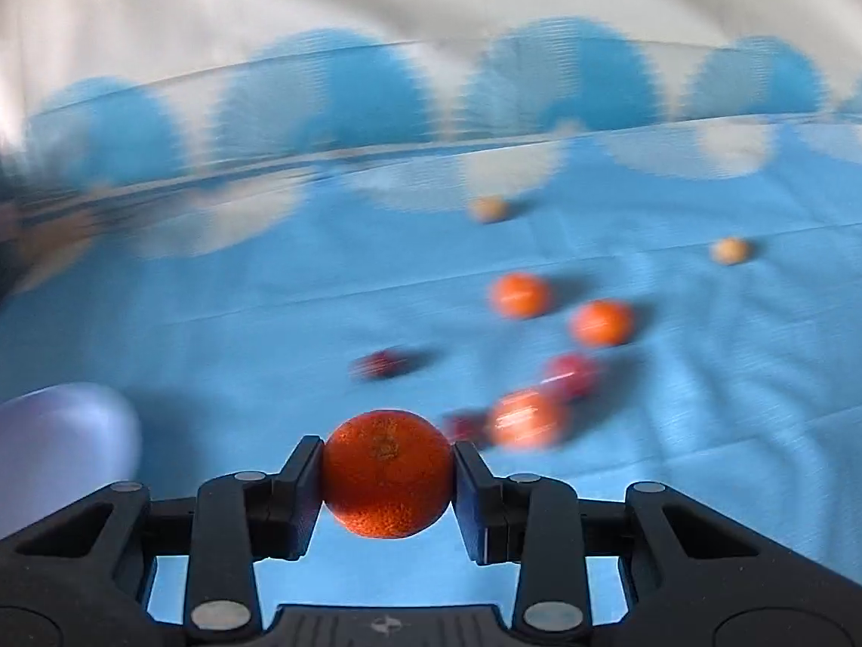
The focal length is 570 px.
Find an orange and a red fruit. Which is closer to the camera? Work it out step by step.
Orange: pixel (387, 466), depth ≈ 12.4 cm
Red fruit: pixel (572, 374), depth ≈ 35.4 cm
Compare the depths: 12.4 < 35.4
Closer to the camera: orange
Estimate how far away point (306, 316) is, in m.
0.479
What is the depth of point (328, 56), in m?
0.601
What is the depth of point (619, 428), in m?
0.335
